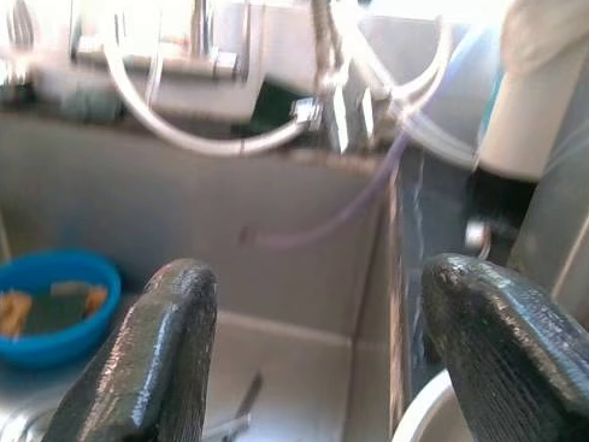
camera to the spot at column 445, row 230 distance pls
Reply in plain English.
About 354mm from the camera.
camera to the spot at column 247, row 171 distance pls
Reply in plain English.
About 495mm from the camera.
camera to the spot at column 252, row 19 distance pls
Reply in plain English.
About 484mm from the camera.
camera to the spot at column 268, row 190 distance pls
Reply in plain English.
About 500mm from the camera.
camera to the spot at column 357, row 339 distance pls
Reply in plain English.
About 542mm from the camera.
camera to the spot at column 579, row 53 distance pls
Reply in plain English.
About 325mm from the camera.
